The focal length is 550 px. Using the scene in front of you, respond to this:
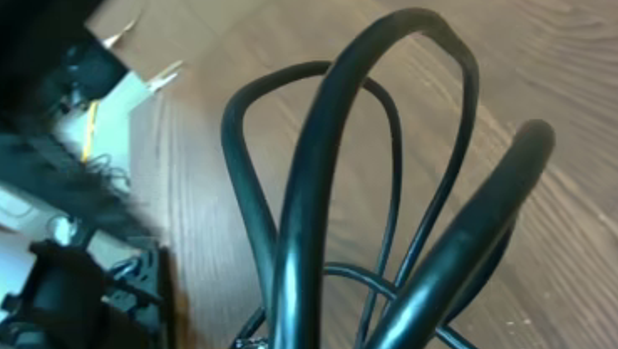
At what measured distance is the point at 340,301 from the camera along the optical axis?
1.479 ft

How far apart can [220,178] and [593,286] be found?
1.426ft

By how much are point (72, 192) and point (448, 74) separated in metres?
0.49

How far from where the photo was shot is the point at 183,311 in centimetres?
54.9

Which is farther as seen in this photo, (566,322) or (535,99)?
(535,99)

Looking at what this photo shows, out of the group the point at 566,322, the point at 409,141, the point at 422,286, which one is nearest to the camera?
the point at 422,286

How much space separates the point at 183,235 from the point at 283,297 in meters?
0.58

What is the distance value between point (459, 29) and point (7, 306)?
49.6 centimetres

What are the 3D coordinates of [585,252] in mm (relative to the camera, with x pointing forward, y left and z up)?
(365, -184, -52)

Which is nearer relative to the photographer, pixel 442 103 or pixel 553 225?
pixel 553 225

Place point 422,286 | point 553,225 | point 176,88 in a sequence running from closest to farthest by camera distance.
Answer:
1. point 422,286
2. point 553,225
3. point 176,88

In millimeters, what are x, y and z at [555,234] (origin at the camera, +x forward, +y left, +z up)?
(385, -173, -42)

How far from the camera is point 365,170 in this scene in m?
0.53

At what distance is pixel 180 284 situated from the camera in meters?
0.58

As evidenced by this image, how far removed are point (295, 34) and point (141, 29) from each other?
282mm

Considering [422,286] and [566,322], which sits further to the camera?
[566,322]

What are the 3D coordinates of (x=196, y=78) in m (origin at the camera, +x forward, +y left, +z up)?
(0.888, 0.184, 0.158)

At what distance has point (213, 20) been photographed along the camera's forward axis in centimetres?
92.6

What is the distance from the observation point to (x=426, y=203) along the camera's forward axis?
0.47 m

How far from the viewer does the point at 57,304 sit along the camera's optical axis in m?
0.40

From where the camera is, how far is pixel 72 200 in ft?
0.38

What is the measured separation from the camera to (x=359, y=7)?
0.73 m

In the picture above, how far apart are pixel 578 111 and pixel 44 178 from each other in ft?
1.40
